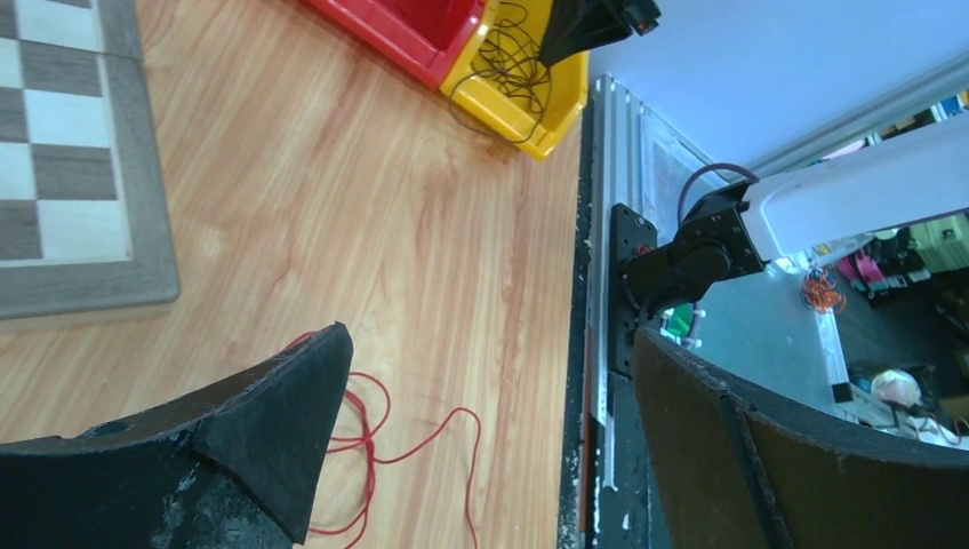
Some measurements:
<question>How far is the yellow bin located at x=503, y=111 from my fingertips? (in cm)</question>
<answer>33.6</answer>
<question>Approach-axis distance from fingertips to the chessboard located at x=86, y=233, please. (in cm)</question>
<answer>8.6</answer>
<question>Measure the sideways offset of the chessboard located at x=86, y=233 from the jaws. (in cm) Count right as positive.</question>
<answer>-19.8</answer>
